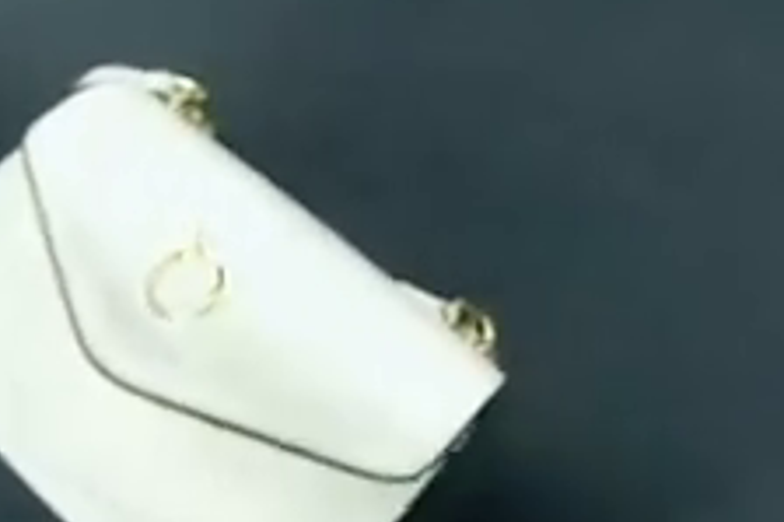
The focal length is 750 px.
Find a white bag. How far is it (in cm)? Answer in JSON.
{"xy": [194, 362], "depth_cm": 22.9}
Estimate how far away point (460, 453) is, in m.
0.279
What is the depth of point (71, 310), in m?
0.235
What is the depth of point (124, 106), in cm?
25.9
